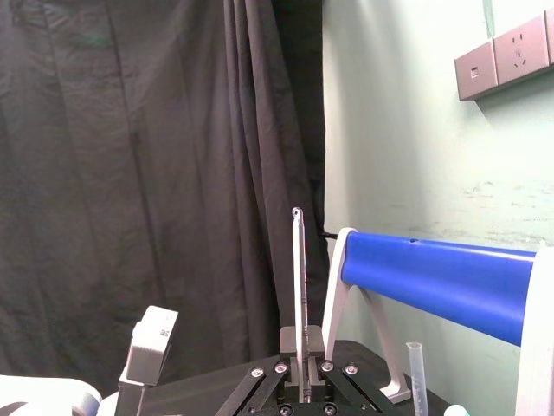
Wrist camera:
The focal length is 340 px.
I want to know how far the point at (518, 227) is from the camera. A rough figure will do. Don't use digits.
sixty-five centimetres
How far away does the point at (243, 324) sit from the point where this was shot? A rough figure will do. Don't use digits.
one hundred eleven centimetres
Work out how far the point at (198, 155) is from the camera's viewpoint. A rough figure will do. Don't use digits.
one hundred thirteen centimetres
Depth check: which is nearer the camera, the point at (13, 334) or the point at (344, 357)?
the point at (344, 357)
